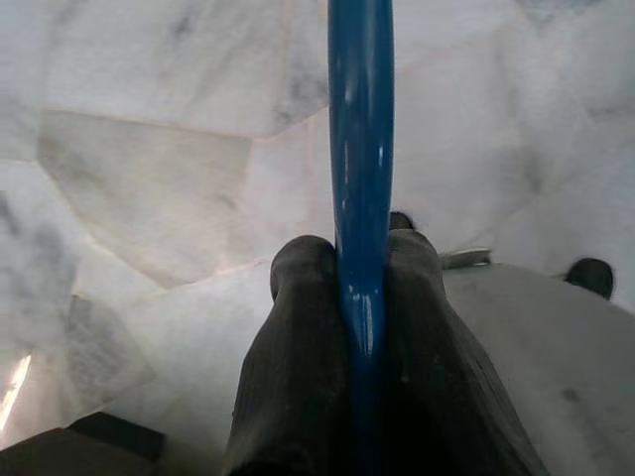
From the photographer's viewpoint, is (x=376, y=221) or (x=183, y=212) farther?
(x=183, y=212)

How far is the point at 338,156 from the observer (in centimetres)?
7.1

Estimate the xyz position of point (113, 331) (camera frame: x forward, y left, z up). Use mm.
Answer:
(668, 353, -154)

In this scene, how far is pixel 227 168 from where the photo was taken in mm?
629

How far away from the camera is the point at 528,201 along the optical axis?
1.999 ft

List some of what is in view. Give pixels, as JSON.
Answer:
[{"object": "blue hanger", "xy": [359, 148]}]

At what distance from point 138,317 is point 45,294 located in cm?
17.1

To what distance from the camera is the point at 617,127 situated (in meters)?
0.595

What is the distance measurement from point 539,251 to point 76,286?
0.757m

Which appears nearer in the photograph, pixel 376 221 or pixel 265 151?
pixel 376 221

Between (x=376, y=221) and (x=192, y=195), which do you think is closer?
(x=376, y=221)

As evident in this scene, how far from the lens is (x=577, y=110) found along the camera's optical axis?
59.5cm

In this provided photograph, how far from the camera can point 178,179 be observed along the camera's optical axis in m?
0.637

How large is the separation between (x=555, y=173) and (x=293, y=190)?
40.2 cm

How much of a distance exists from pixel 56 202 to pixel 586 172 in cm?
85.2

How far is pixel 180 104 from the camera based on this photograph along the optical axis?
2.050 feet

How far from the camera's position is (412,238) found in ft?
0.306

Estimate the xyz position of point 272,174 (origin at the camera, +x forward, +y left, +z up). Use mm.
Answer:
(624, 77, 105)
